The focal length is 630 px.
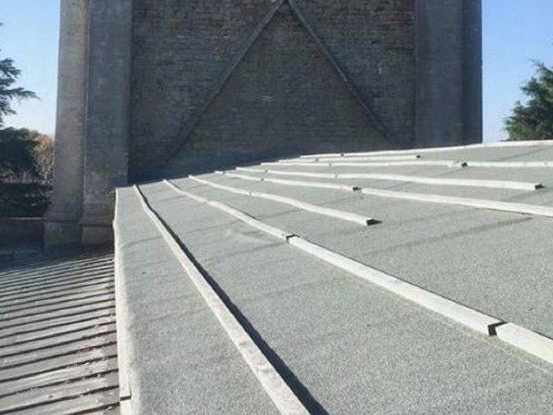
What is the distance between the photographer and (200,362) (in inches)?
63.0

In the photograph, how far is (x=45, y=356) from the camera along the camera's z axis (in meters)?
3.19

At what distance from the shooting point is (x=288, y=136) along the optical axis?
10989 mm

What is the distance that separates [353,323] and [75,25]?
1076 centimetres

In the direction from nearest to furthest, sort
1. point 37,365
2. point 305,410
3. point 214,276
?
point 305,410 < point 214,276 < point 37,365

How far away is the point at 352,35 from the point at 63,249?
6192 millimetres

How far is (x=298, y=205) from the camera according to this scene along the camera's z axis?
4.19 metres

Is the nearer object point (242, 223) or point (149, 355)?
point (149, 355)

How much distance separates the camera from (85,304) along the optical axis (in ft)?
14.0

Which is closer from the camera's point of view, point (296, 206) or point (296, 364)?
point (296, 364)

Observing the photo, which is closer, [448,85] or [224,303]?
[224,303]

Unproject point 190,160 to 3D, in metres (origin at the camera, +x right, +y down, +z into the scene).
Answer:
(-1.50, -0.83, 10.89)

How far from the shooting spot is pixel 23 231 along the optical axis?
12554mm

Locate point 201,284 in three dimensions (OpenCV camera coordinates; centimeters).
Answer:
(-29, 30, 243)

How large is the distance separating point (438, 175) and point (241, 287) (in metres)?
2.14

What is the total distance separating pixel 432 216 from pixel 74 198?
30.5 ft

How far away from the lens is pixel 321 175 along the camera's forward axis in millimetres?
5737

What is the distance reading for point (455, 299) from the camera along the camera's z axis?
5.50 feet

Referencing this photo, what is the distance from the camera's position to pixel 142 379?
153 centimetres

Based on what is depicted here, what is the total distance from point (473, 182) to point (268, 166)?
196 inches

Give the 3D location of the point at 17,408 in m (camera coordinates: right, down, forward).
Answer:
(-1.06, 0.82, 2.53)

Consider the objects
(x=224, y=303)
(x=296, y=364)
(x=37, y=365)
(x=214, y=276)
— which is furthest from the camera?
(x=37, y=365)

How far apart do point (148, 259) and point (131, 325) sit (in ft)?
4.23
